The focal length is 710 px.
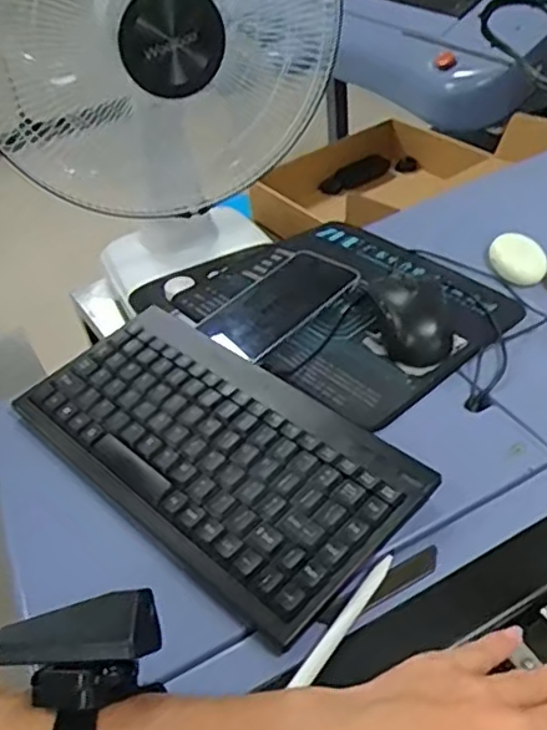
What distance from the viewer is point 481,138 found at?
167.8cm

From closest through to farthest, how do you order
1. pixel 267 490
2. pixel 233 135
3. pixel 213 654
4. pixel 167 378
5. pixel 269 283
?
pixel 213 654, pixel 267 490, pixel 167 378, pixel 269 283, pixel 233 135

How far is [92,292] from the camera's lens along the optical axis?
118.1 centimetres

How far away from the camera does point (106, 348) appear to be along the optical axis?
57.2 centimetres

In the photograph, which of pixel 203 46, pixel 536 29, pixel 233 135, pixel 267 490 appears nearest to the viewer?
pixel 267 490

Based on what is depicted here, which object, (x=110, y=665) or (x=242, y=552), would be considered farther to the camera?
(x=242, y=552)

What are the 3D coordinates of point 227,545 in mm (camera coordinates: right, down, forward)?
(-28, 109, 428)

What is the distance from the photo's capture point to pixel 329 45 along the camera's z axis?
3.154 ft

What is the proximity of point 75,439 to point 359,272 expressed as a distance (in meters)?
0.297

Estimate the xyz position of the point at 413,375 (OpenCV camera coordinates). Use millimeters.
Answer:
(110, 8, 559)

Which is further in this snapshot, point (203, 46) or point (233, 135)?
point (233, 135)

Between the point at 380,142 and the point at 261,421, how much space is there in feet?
3.541

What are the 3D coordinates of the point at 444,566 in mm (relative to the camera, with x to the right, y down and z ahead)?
(103, 122, 431)

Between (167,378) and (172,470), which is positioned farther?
(167,378)

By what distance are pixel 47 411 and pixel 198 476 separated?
140mm

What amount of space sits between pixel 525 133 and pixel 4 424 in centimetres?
104.1

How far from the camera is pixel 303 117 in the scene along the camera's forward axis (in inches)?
39.44

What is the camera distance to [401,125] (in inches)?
56.74

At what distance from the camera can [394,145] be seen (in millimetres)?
1439

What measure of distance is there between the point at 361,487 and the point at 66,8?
0.737 meters

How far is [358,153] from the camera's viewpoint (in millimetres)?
1416

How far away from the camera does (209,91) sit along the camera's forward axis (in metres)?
0.930

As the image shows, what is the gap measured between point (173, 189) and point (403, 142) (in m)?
0.632
